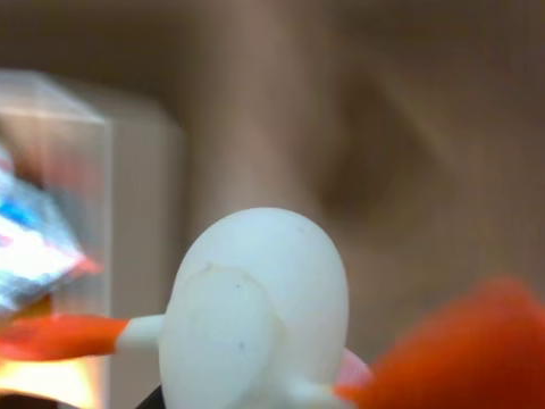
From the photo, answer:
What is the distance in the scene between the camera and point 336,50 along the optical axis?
221 millimetres

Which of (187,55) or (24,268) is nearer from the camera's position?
(24,268)

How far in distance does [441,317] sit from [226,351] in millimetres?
212

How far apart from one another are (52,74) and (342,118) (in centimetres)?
18.3

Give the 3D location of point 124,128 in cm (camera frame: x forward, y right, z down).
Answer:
(22.7, -9.4, -4.8)

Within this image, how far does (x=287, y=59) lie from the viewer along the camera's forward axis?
0.730 ft

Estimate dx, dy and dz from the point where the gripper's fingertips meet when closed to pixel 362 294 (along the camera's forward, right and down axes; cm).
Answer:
(14.5, 6.4, 2.3)

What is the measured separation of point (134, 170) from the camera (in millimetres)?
232

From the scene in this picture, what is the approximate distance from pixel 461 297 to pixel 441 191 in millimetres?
68

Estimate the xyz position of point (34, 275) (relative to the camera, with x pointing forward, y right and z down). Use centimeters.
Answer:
(16.5, -11.2, 3.3)

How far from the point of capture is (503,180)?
228 millimetres

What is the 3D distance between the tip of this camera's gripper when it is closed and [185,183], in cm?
15.4

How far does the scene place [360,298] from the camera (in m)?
0.240

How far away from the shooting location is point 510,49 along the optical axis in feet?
0.716

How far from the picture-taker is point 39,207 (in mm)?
161

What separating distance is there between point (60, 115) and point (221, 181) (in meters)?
0.112

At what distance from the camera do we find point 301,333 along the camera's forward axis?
7.3 centimetres

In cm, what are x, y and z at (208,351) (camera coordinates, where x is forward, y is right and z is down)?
(6.9, -1.2, 2.8)

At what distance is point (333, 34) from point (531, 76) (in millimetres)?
116

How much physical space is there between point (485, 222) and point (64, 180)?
266mm

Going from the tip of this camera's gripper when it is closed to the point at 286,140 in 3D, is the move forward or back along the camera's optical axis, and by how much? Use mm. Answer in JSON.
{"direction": "forward", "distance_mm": 134}

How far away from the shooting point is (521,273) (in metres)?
0.234

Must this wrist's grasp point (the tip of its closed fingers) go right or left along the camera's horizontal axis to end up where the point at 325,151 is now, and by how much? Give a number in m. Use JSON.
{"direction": "right", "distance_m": 0.039}

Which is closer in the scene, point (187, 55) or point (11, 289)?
point (11, 289)
